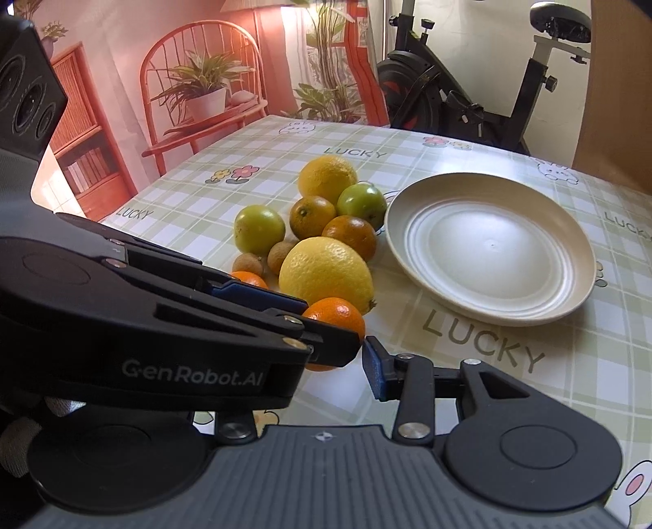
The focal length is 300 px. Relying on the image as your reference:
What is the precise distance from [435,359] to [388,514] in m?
0.154

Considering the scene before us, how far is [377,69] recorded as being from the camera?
1.077 meters

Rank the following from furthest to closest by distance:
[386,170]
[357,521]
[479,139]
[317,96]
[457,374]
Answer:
[317,96] > [479,139] > [386,170] > [457,374] > [357,521]

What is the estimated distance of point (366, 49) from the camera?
0.985 m

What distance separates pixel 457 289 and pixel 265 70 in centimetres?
96.2

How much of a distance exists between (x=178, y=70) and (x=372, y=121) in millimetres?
776

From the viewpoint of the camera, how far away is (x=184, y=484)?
0.038 m

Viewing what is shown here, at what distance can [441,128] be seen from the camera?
1059 mm

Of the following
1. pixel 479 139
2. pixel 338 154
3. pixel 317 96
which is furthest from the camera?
pixel 317 96

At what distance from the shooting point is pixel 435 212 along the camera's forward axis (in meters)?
0.270

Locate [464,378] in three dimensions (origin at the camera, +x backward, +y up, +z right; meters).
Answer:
(-0.080, -0.033, 0.042)

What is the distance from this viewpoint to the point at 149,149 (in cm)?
73.9

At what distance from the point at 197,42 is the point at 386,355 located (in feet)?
3.119

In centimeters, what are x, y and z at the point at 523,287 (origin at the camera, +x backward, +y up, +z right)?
(-19.6, -1.4, 15.3)

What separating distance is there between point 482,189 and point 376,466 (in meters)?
0.302

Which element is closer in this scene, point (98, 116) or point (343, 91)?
point (98, 116)

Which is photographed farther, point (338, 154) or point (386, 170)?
point (338, 154)

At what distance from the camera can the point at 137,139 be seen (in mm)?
702

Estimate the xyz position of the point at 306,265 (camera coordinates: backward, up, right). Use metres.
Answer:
(-0.180, 0.002, -0.010)

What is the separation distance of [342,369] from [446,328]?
0.075 meters

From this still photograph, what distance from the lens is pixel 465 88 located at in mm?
1087

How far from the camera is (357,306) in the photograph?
17.9 centimetres

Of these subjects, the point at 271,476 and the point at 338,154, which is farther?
the point at 338,154
